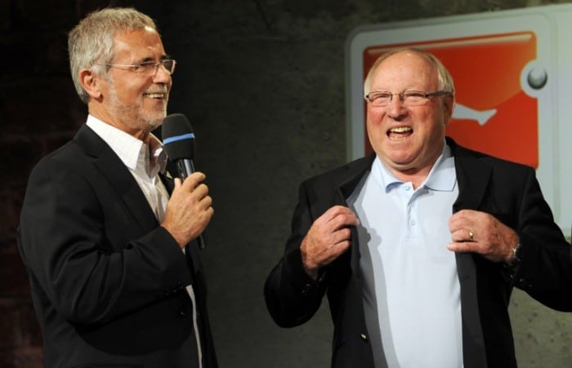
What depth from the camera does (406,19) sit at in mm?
7012

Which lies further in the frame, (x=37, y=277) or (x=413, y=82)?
(x=413, y=82)

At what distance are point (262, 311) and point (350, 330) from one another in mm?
2872

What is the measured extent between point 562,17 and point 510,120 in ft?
1.43

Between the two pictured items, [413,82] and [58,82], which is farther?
[58,82]

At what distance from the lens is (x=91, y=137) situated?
4.49 m

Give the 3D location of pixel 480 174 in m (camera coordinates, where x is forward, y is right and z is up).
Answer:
(4.82, 0.53, 0.03)

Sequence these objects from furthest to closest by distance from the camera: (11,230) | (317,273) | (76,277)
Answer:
(11,230) > (317,273) > (76,277)

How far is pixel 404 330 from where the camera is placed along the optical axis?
180 inches

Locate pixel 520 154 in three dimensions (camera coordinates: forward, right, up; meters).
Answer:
(6.61, 0.87, 0.11)

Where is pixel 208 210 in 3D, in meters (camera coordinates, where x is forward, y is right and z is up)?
(4.24, -0.19, -0.06)

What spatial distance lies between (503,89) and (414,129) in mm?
1911

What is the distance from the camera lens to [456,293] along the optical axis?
4.56 meters

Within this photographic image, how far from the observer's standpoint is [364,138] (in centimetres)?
712

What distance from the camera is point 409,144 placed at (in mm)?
4836

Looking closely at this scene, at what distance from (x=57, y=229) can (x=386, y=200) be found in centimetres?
114

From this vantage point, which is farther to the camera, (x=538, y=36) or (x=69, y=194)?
(x=538, y=36)

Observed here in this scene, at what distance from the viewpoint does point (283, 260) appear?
4.83m

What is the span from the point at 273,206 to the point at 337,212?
292cm

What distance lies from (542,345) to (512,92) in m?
0.96

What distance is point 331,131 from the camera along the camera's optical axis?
7242 millimetres

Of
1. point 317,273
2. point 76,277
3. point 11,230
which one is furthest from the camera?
point 11,230

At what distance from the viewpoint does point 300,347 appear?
7309mm
